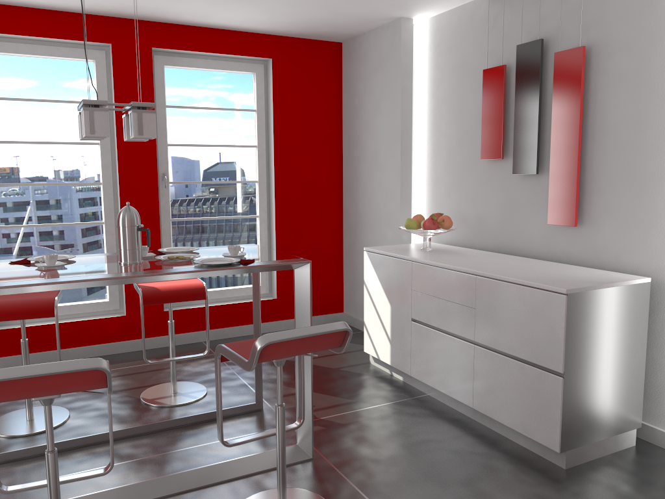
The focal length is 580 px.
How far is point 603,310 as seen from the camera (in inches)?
109

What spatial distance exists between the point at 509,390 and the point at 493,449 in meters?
0.31

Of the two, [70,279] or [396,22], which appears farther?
[396,22]

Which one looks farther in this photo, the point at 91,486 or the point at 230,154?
the point at 230,154

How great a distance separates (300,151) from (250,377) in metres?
2.12

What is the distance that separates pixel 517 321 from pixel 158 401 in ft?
7.27

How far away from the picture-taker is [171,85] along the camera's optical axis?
4713 millimetres

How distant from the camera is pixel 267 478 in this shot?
2691 millimetres

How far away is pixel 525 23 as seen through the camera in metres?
3.60

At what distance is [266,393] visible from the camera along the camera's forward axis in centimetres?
374

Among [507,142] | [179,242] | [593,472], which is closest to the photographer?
[593,472]

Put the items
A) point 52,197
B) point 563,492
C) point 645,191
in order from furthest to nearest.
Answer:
point 52,197
point 645,191
point 563,492

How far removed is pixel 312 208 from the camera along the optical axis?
528cm

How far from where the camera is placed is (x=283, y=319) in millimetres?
5274

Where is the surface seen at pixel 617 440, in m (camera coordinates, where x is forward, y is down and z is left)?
(2.92, 0.97, -1.44)

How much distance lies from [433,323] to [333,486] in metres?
1.26

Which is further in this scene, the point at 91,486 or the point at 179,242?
the point at 179,242

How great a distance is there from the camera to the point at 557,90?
3.35 meters

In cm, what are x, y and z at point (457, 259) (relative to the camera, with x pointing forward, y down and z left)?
(357, 6, -77)

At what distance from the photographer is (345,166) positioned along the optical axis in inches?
210

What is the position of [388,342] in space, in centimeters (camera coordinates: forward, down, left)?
(399, 64, -39)

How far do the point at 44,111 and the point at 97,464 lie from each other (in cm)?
275

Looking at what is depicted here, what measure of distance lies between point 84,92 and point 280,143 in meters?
1.61
